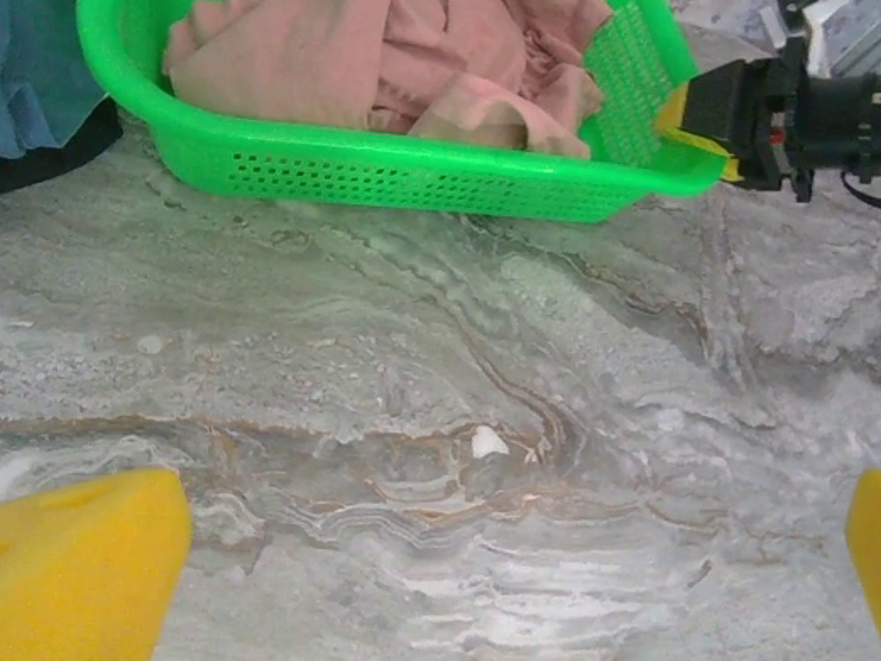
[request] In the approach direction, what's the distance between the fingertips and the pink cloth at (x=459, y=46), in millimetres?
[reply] The gripper's remaining advance to be level with the pink cloth at (x=459, y=46) is 368 mm.
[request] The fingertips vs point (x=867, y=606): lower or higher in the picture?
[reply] In the picture, the fingertips appear higher than point (x=867, y=606).
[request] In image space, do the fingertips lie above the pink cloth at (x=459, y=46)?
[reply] No.
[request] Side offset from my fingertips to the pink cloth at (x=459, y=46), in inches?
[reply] The lateral offset of the pink cloth at (x=459, y=46) from the gripper fingertips is 1.4 in left.
